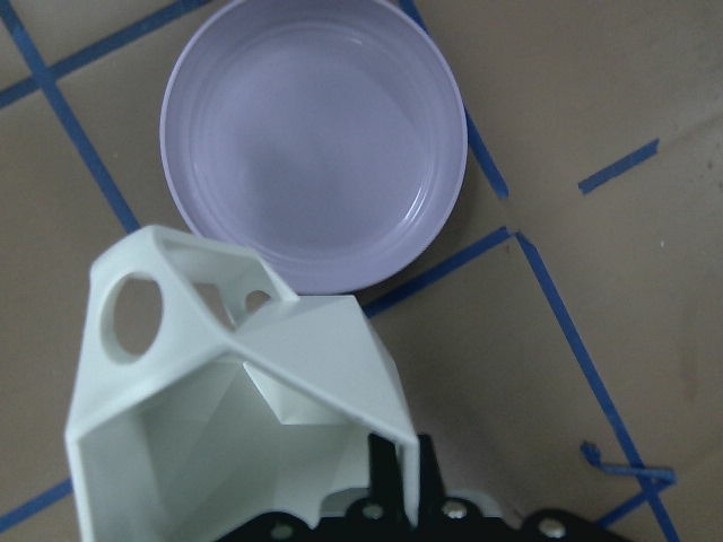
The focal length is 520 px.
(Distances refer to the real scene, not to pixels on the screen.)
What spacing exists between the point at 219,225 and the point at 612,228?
289 millimetres

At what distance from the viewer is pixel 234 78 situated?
1.128 ft

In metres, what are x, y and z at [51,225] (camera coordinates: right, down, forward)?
(-0.205, -0.029, 0.339)

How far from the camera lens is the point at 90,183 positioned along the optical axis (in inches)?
13.42

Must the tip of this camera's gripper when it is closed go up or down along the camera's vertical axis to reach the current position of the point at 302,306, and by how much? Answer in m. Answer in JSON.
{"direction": "up", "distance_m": 0.045}

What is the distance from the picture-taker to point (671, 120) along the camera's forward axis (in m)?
0.40

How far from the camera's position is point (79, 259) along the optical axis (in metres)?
0.34

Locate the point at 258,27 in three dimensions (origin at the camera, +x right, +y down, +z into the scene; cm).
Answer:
(-7.0, -15.8, 33.9)

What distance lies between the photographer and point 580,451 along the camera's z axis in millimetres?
406

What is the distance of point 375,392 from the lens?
0.15m

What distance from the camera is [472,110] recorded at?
0.38 metres

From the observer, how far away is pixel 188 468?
6.76 inches

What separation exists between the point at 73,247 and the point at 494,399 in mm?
313

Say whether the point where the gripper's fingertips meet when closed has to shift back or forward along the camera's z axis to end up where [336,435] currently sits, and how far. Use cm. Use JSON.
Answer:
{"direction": "forward", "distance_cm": 6.0}

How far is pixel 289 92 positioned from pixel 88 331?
0.838 feet

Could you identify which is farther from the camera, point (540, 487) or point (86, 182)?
point (540, 487)

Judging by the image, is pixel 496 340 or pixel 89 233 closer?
pixel 89 233

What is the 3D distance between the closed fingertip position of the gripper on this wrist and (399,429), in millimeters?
25

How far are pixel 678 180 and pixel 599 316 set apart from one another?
123 millimetres

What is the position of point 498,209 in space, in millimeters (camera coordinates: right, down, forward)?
(97, -45, 384)

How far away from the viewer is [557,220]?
0.39 metres

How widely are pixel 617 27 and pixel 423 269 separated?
0.23m

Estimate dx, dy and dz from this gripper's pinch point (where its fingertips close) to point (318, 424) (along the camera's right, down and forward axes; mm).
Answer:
(-32, 7, 61)

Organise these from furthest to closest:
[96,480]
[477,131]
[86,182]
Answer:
[477,131] > [86,182] > [96,480]

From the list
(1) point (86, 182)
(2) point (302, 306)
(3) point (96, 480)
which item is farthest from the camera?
(1) point (86, 182)

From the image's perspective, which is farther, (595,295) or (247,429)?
(595,295)

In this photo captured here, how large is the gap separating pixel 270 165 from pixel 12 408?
9.20 inches
